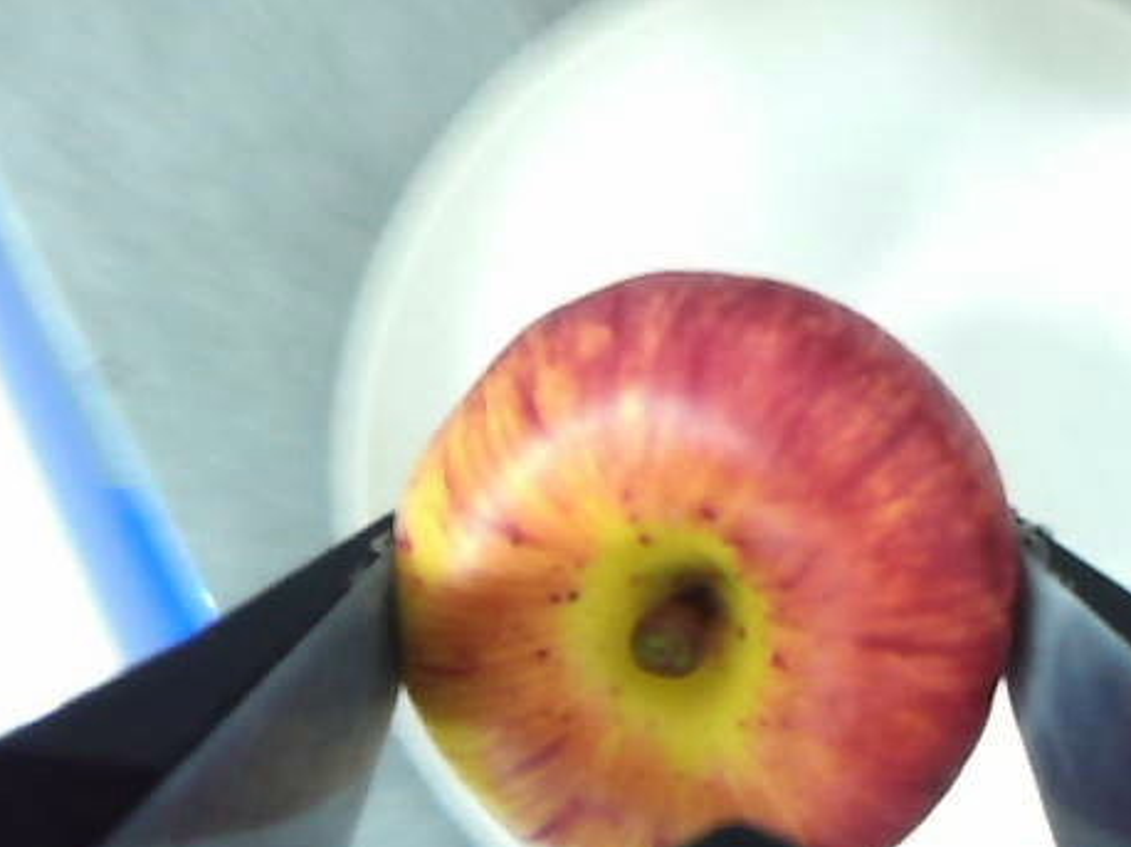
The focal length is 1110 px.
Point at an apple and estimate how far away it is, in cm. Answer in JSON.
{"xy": [707, 539], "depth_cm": 10.6}
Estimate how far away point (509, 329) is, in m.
0.244
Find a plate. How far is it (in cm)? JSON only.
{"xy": [942, 127], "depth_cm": 23.0}
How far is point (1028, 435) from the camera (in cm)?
22.6
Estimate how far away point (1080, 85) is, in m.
0.220
